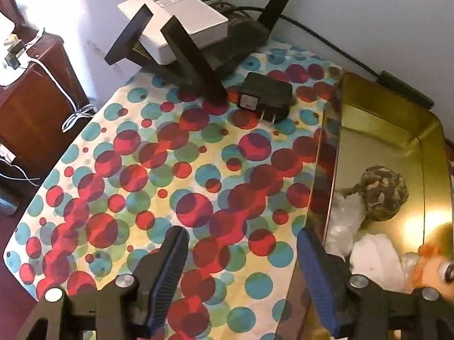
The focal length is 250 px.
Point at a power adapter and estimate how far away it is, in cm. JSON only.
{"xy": [265, 95], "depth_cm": 25.7}
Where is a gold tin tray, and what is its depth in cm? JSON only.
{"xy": [384, 129], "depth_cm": 28.6}
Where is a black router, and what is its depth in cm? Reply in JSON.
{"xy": [198, 71], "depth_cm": 20.6}
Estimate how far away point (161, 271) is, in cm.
7.5
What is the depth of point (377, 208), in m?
0.20
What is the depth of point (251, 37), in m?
0.29
